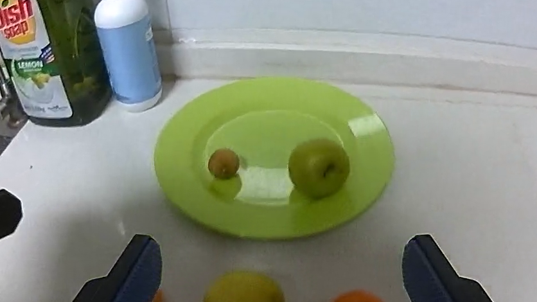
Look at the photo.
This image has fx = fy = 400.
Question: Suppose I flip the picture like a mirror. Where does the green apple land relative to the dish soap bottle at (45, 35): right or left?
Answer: left

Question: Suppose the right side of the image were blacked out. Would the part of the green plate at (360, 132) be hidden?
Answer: yes

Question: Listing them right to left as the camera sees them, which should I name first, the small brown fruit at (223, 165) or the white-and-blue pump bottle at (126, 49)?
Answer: the small brown fruit

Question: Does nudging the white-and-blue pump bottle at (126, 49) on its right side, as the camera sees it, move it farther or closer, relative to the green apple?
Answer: farther

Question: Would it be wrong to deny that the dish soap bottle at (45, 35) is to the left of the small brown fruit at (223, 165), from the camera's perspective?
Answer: yes

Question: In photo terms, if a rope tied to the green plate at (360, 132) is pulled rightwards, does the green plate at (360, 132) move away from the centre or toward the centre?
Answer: away from the centre

